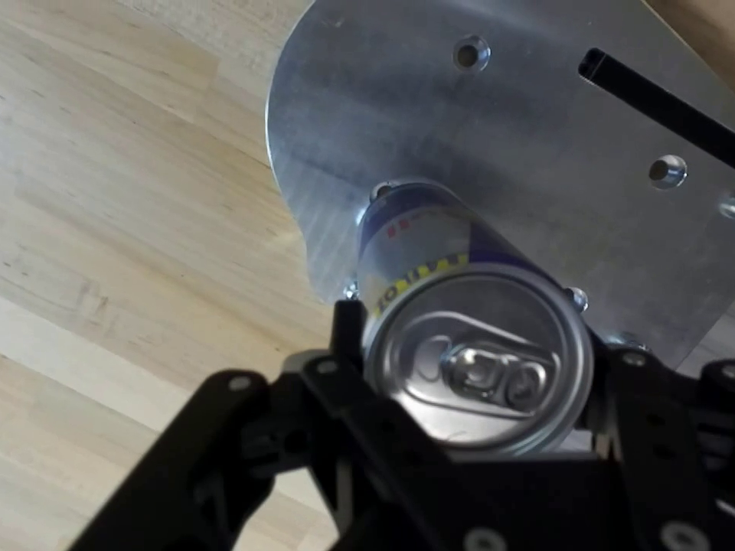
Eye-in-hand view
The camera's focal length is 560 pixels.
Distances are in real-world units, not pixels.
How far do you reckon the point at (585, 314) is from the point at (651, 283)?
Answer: 0.03 m
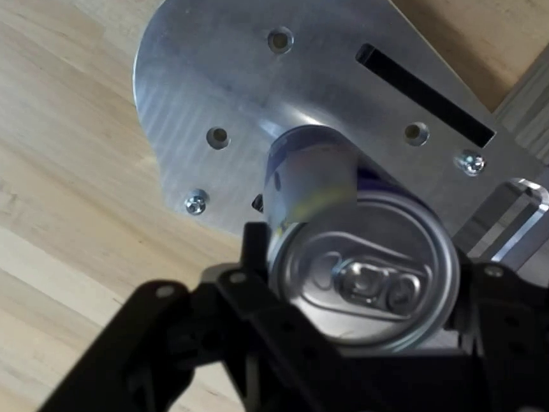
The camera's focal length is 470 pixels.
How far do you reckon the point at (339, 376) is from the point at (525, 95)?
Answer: 1.12 m
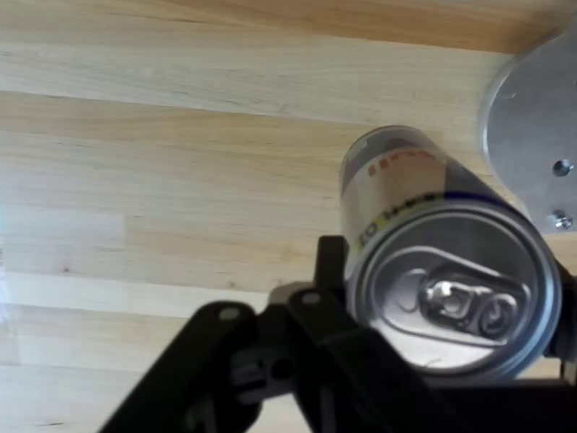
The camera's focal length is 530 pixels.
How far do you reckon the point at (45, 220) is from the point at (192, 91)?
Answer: 0.18 m
